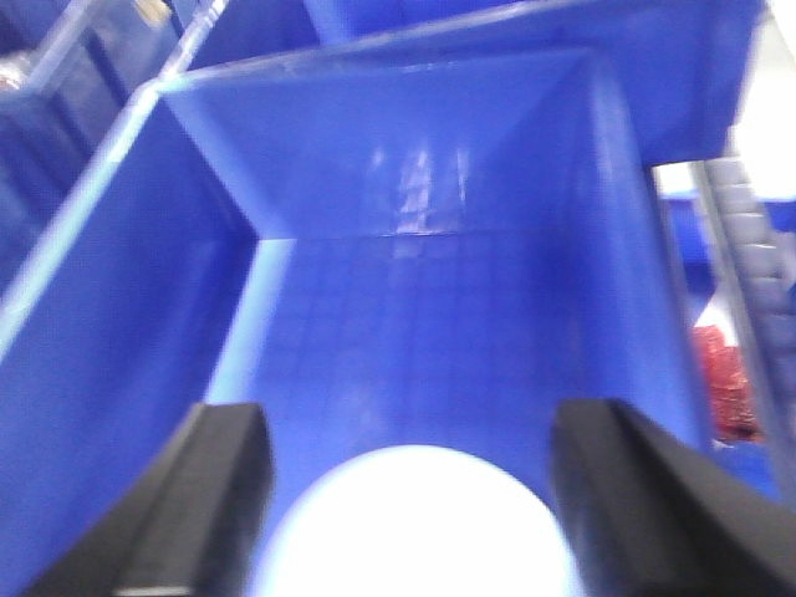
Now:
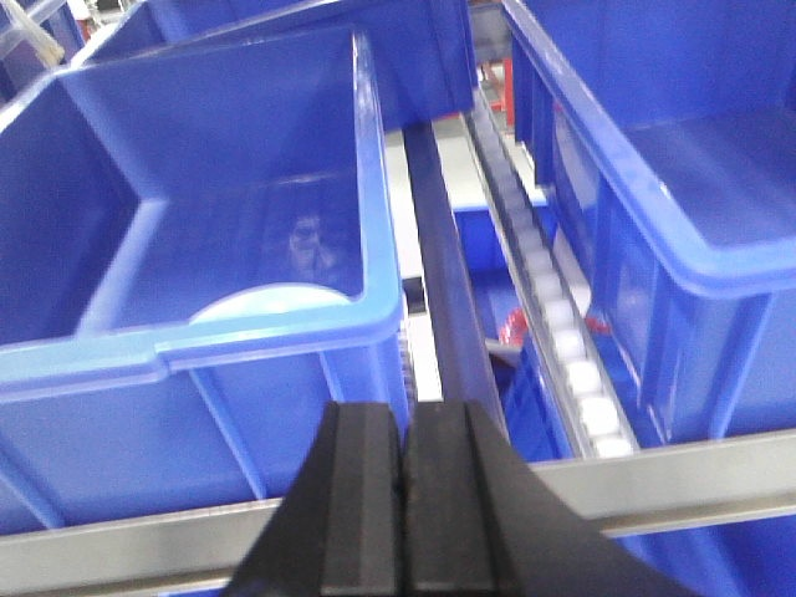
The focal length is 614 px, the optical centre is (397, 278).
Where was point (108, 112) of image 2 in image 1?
[229, 136]
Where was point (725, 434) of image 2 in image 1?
out of view
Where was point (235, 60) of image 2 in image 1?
[404, 87]
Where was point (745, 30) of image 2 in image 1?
out of view
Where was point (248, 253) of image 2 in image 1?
[395, 364]
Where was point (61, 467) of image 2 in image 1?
out of view
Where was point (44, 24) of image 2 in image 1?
out of view
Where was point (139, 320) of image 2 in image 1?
hidden
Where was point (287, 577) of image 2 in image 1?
on the gripper
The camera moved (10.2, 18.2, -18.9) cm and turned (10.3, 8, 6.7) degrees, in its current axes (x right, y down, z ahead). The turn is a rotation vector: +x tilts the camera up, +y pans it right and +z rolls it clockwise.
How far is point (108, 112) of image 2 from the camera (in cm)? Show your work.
Same point in image 1: (229, 136)
Lens distortion: small
Without the rotation = (229, 136) rotated by (-10.3, -8, -6.7) degrees = (128, 271)
Shift in y = 271 - 112 = 159 px
Pixels from centre = 271 - 278 = -7 px
Depth = (focal length * move down - pixels from centre * move ahead) / shift = (614 * 18.2 - (-7) * (-18.9)) / 159 = (11174.8 - 132.3) / 159 = 11042.5 / 159 = 69.4 cm
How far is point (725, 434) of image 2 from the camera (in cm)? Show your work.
Same point in image 1: out of view, so can't triangulate
Depth by eye ≈ 38.6 cm
